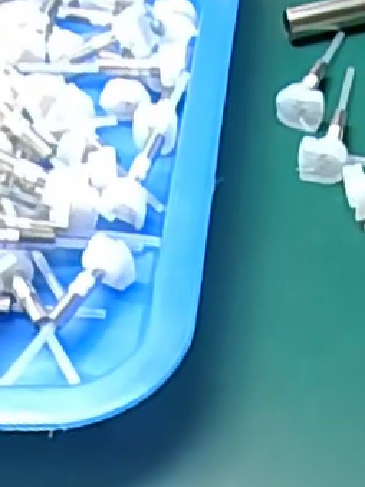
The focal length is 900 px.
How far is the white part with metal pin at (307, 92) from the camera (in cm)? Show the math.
Opposite edges: (338, 31), (311, 133)
Real span ≈ 4.3 cm
Span in the image = √((338 − 311)² + (133 − 31)²) = 106 px
Depth = focal length × real span ÷ span in the image = 900 × 4.3 ÷ 106 = 36.5 cm
